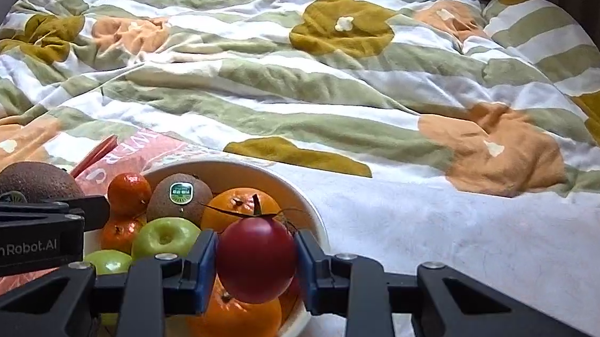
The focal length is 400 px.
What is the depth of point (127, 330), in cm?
6.4
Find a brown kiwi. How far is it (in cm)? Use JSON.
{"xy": [26, 181], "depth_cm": 19.0}
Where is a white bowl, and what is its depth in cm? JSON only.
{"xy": [221, 174], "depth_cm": 34.3}
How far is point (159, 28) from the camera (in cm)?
104.7
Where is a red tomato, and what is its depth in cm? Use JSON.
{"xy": [257, 254], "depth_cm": 13.0}
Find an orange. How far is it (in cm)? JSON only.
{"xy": [239, 198], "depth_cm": 28.2}
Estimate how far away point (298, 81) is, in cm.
80.7
